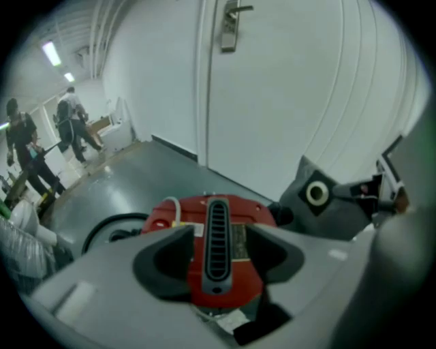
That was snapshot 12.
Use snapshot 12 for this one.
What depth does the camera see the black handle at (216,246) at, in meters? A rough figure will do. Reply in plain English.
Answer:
Estimated at 0.10 metres.
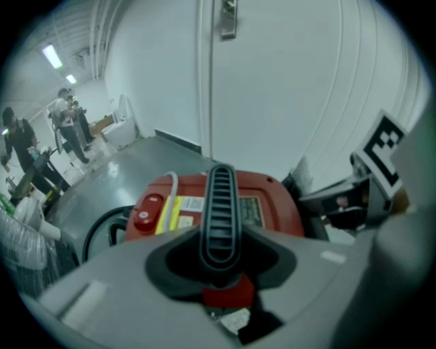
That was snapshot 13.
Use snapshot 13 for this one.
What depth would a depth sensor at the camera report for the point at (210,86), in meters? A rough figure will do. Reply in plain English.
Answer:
The point at (210,86) sits about 0.48 metres away.
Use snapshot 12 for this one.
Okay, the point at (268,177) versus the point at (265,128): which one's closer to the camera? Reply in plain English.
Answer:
The point at (265,128), by the look of it.
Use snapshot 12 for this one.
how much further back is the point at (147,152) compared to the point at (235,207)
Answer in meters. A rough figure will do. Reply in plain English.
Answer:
Around 0.85 metres deeper.
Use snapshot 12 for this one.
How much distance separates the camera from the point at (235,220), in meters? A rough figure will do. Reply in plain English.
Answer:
0.16 metres.
